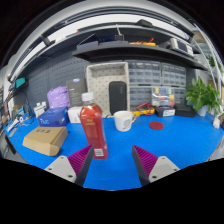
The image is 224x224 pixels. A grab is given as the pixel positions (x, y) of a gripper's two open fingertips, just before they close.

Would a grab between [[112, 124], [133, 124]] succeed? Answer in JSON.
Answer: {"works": false, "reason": "slips"}

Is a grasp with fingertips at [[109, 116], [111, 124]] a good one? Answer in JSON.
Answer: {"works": false, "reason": "misses"}

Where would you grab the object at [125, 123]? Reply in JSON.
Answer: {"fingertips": [[113, 121], [132, 121]]}

